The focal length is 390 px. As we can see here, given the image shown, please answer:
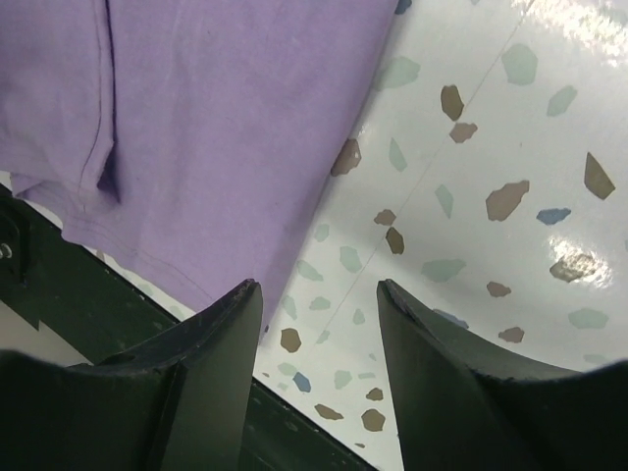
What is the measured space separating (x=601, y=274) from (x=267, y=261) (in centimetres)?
15.9

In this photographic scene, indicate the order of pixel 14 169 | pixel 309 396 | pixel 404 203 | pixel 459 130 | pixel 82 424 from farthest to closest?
pixel 14 169
pixel 309 396
pixel 404 203
pixel 459 130
pixel 82 424

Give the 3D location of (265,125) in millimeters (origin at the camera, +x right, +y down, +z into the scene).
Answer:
(-28, -58, 191)

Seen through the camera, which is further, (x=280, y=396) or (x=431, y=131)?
(x=280, y=396)

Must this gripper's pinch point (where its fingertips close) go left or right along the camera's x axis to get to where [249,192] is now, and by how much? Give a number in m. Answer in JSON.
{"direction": "left", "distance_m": 0.038}

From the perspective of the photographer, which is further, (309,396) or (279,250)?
(309,396)

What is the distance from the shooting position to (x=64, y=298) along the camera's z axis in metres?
0.322

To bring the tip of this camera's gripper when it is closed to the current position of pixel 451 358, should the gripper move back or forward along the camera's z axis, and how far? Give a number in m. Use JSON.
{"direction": "back", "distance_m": 0.074}

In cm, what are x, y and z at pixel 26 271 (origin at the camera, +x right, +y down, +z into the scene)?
(-25.7, 2.6, 33.1)

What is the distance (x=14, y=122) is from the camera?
273mm

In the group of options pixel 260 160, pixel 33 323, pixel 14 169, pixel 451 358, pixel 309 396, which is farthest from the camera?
pixel 33 323

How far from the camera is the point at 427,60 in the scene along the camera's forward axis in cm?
15.3

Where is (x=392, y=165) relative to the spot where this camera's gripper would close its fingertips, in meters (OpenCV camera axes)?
(0.033, -0.052, 0.025)

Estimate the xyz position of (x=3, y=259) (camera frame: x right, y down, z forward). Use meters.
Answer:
(-0.275, 0.015, 0.329)

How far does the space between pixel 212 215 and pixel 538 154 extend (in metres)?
0.166

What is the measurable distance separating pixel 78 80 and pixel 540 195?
26.2cm

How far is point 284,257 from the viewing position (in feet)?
0.706

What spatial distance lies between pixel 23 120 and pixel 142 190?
0.114 meters

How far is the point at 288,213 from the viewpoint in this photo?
0.671 feet

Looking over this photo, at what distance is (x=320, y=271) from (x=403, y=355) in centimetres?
10.8

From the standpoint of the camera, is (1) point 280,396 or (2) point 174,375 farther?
(1) point 280,396

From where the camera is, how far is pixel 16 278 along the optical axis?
1.090ft

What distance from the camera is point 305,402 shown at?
25.5cm

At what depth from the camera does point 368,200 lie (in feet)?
0.608

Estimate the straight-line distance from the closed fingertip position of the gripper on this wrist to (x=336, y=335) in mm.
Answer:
83

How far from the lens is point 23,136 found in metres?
0.275

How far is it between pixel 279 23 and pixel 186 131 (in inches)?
3.10
